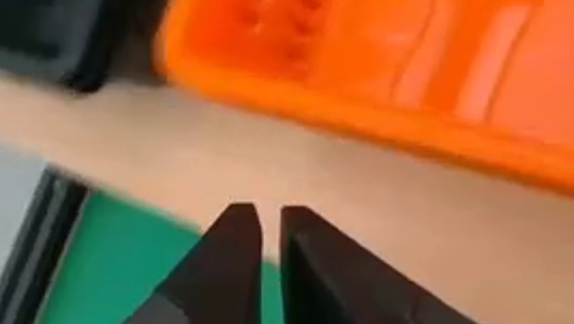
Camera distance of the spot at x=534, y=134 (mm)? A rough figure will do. 180
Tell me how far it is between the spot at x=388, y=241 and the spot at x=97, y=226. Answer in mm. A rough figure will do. 243
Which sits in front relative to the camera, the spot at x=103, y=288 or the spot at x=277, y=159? spot at x=277, y=159
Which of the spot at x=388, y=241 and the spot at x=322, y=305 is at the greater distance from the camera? spot at x=388, y=241
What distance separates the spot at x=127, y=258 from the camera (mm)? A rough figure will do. 381
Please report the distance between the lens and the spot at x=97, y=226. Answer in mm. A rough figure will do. 389
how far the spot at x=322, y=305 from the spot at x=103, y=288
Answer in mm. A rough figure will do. 325
